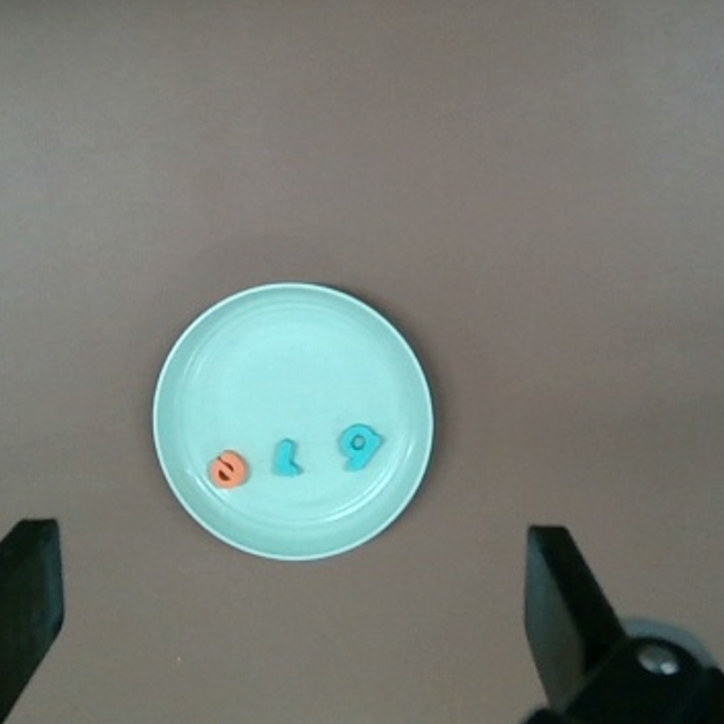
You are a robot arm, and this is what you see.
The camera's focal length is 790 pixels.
[request] Does the width of the green plate exceed 30 centimeters?
[reply] no
